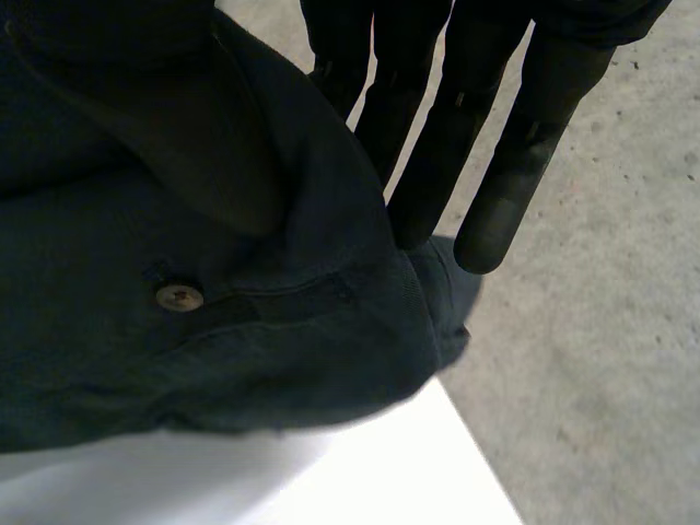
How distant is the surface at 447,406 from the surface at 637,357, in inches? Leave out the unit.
9.3
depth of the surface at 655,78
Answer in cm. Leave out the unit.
49.0
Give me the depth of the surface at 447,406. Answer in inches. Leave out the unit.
23.2
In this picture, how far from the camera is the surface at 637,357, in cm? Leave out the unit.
50.0
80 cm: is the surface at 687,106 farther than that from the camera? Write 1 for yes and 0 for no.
0
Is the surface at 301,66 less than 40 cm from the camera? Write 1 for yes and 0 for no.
0
